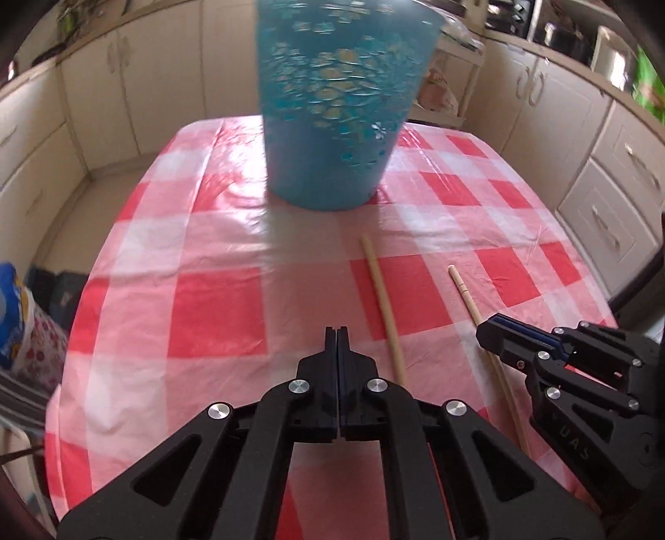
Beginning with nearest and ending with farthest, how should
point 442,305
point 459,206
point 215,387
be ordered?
point 215,387
point 442,305
point 459,206

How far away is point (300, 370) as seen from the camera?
0.092 meters

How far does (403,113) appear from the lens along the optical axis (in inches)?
5.51

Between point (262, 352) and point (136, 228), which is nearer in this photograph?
point (262, 352)

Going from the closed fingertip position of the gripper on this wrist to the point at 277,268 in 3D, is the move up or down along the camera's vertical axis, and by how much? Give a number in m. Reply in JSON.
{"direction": "up", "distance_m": 0.036}

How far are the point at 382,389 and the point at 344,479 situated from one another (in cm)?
5.7

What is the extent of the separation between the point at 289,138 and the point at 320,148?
0.021m

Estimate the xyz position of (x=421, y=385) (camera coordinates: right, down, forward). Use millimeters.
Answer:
(48, 61, 119)

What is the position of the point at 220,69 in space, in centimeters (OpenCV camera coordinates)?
(-41.3, -75.0, 66.7)

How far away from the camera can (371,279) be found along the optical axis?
0.158 meters

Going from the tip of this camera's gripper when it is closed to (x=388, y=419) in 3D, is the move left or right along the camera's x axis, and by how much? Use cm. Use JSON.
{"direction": "right", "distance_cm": 1.7}

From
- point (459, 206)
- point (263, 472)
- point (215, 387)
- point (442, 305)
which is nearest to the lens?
point (263, 472)

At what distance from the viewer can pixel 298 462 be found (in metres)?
0.090

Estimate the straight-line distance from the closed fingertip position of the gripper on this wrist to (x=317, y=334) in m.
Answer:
0.007

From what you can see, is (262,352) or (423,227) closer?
(262,352)

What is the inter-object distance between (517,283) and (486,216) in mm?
81

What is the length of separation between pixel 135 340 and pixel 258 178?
0.162 meters

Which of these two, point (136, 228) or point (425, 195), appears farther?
point (425, 195)

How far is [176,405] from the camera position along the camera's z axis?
94 millimetres

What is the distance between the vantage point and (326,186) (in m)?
0.173

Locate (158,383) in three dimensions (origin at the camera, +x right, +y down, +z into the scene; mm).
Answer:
(-87, 57, 98)

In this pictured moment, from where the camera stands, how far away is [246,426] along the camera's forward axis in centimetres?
6.7

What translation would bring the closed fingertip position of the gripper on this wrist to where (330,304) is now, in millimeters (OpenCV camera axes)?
(0, -15, 13)

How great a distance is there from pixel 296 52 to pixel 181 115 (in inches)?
41.26

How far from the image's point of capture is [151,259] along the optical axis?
142 mm

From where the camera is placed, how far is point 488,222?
215 mm

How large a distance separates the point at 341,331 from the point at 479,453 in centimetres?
8.5
